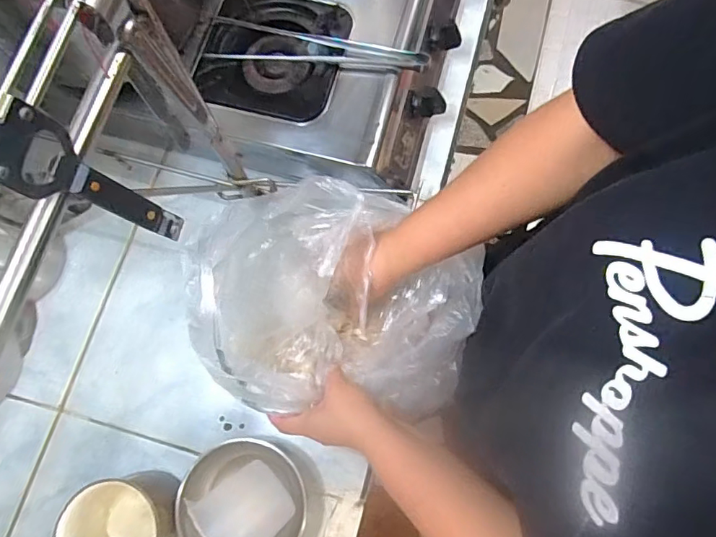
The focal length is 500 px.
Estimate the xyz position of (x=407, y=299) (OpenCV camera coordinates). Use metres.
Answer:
(0.052, 0.033, 0.530)

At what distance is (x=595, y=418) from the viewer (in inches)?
10.07

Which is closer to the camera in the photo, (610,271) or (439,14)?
(610,271)

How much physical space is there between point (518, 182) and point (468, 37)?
46.1 cm

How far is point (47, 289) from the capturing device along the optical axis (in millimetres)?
703

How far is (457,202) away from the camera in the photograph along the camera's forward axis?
17.13 inches

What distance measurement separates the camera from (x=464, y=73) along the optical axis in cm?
74.5

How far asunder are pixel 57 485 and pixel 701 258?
0.709 meters

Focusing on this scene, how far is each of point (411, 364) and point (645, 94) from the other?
1.002 feet

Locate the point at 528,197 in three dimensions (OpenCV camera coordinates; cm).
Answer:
(13.9, -5.8, 40.6)

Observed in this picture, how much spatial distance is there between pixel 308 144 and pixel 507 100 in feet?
3.810

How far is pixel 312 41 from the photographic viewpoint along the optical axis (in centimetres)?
64.2

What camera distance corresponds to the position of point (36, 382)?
652 mm

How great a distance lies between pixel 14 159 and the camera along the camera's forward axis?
0.245 metres

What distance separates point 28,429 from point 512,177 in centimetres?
65.6

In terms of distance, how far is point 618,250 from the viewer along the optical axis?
0.863 feet

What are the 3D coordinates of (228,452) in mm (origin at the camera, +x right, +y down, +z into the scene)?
(-154, 218, 595)

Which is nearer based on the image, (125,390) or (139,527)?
(139,527)

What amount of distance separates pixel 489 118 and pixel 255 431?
126.3 cm

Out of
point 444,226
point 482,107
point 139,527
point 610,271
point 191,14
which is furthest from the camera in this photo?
point 482,107

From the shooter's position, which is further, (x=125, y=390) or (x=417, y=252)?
(x=125, y=390)

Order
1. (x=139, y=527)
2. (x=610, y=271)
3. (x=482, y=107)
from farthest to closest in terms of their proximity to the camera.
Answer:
1. (x=482, y=107)
2. (x=139, y=527)
3. (x=610, y=271)

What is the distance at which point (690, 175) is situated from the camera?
0.240 metres
